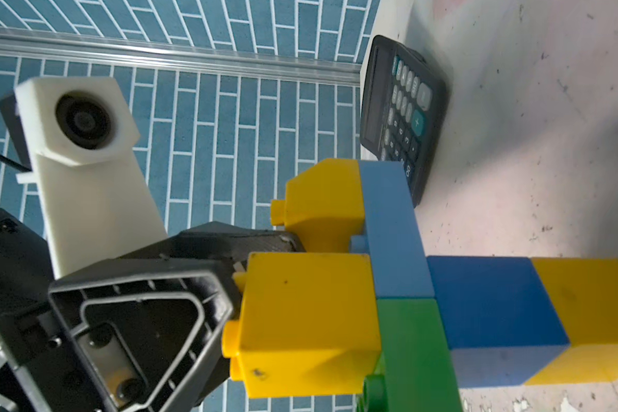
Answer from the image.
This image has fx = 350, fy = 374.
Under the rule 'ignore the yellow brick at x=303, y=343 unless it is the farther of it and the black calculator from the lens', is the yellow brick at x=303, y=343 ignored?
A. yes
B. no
A. yes
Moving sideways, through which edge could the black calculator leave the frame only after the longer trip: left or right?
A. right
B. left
B. left
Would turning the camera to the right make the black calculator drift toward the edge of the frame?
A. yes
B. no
B. no
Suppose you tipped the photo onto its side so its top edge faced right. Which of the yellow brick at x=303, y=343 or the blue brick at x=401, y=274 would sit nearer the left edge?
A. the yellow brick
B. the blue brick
A. the yellow brick
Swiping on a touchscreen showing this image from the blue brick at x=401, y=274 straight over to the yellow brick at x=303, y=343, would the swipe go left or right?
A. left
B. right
A. left
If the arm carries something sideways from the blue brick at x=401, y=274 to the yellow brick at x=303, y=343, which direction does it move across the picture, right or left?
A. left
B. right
A. left
